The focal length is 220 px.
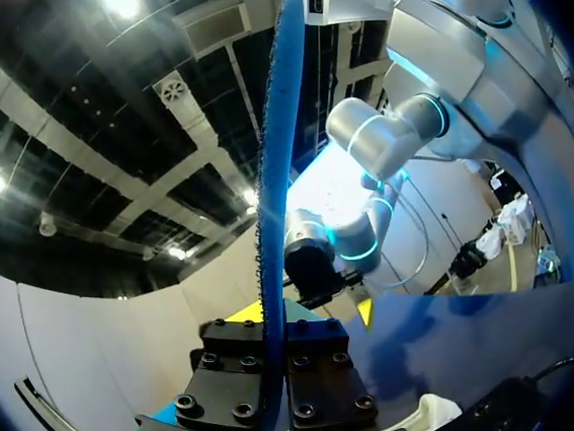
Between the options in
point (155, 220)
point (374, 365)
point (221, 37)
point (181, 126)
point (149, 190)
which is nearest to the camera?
point (374, 365)

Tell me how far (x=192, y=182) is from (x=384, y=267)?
4.914 metres

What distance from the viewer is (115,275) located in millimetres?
4302

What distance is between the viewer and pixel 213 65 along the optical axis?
3082 millimetres

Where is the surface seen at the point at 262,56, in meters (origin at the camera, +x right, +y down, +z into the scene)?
(-0.445, -3.205, 3.429)

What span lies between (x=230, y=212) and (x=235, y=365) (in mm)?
6884

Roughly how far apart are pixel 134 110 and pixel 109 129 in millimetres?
593

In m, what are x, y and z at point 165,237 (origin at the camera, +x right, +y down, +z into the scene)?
(-3.740, 0.687, 5.837)

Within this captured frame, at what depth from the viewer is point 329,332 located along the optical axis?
0.073 m

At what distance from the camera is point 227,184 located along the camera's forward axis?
229.11 inches

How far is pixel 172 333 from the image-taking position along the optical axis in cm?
201.3

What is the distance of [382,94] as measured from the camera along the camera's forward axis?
6.554 metres

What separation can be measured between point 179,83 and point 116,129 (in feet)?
4.759

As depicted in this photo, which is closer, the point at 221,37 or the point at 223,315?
the point at 223,315

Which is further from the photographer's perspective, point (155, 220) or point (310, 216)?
point (155, 220)

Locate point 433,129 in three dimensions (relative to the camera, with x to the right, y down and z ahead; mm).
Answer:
(368, -213, 410)

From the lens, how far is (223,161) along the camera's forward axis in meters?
5.139

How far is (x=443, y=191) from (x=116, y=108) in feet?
16.591

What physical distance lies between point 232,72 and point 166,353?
4.706m

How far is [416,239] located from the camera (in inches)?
79.18

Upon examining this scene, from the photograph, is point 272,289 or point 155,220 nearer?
point 272,289

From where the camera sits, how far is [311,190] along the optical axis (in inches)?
73.21

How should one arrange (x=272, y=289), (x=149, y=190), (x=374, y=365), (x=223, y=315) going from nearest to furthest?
(x=272, y=289) → (x=374, y=365) → (x=223, y=315) → (x=149, y=190)
